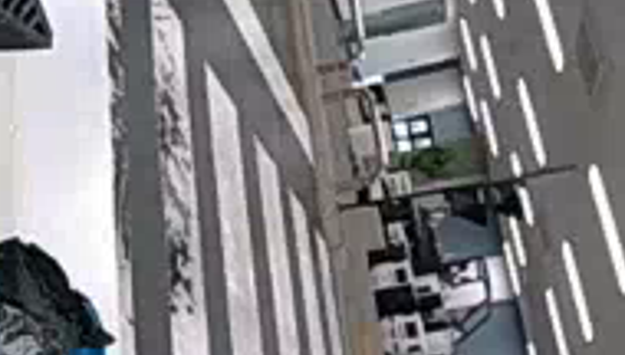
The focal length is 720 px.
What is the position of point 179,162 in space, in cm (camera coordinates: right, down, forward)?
(-60.0, -6.2, 323.8)

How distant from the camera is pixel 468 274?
8.007m

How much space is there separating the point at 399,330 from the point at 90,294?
7.792 m

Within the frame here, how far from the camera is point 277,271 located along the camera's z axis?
4.432 meters

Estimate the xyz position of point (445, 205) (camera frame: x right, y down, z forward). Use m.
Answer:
(1.427, 0.310, 7.678)

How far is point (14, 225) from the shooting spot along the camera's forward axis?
51.4 centimetres

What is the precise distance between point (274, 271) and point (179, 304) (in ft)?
4.774

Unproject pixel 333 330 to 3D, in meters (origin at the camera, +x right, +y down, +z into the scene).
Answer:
(0.190, 1.366, 6.277)

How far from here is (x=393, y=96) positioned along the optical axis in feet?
26.385

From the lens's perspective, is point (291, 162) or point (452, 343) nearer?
point (291, 162)

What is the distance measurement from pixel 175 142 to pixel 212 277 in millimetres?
642

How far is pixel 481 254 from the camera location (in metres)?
7.848

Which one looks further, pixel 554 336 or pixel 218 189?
pixel 554 336

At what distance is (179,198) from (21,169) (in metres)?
2.619

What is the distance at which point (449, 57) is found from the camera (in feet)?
26.305

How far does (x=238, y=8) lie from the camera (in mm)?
5239

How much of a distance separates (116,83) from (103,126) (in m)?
2.144

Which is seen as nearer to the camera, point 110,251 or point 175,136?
point 110,251

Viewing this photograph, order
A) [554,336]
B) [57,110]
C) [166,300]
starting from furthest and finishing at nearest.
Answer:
[554,336]
[166,300]
[57,110]

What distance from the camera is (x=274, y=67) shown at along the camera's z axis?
6.070 meters

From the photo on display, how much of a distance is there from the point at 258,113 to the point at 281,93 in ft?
3.556

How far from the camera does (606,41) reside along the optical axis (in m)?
5.687

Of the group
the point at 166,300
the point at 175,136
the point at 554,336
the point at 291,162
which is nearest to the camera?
the point at 166,300
